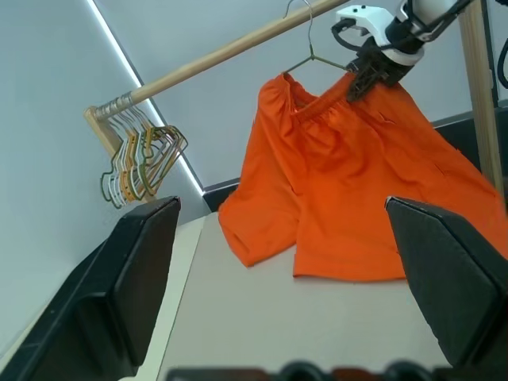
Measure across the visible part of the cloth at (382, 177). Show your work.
True size ≈ 38.0 cm
Opposite edges: (240, 177), (482, 177)
Size in pixels = 482 - 240 = 242 px
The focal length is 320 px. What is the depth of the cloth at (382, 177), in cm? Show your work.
Distance from the camera = focal length · true size / size in pixels = 320 · 38.0 / 242 = 50.2 cm
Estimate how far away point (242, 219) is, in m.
0.578
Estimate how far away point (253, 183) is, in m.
0.597
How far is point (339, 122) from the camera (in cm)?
51.0
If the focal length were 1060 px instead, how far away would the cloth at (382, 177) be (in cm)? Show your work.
Distance from the camera = focal length · true size / size in pixels = 1060 · 38.0 / 242 = 166.4 cm
